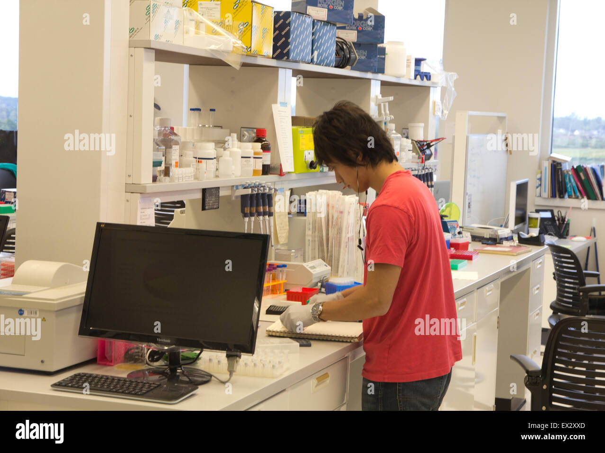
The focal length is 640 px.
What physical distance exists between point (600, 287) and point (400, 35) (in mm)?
3436

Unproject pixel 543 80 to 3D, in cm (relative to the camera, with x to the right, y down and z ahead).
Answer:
(231, -140, 618)

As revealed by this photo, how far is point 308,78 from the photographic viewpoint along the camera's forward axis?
12.1 ft

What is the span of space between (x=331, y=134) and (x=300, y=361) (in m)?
0.68

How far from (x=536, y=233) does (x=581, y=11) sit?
8.30 ft

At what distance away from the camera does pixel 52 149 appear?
80.2 inches

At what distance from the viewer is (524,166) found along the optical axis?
6.27 m

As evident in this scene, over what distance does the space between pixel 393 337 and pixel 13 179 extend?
4250 millimetres

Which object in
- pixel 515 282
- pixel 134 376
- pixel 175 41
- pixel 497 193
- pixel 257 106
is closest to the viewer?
pixel 134 376

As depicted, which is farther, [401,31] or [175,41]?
[401,31]

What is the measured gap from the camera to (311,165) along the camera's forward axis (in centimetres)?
304

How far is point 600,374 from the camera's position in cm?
253

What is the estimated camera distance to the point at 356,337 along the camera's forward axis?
2.10 m

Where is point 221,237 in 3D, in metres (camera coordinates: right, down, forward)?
(-0.22, 0.03, 1.73)

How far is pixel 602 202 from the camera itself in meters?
5.87

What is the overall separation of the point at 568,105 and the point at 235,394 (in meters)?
5.58

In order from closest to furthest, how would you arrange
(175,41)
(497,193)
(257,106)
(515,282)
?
(175,41) < (257,106) < (515,282) < (497,193)

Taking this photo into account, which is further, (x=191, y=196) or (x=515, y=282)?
(x=515, y=282)

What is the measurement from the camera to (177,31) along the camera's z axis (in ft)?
7.20

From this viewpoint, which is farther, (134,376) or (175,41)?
(175,41)

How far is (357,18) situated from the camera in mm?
3483

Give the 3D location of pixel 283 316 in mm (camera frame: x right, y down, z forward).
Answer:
(-61, 292, 2084)

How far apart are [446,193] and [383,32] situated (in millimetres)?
1657
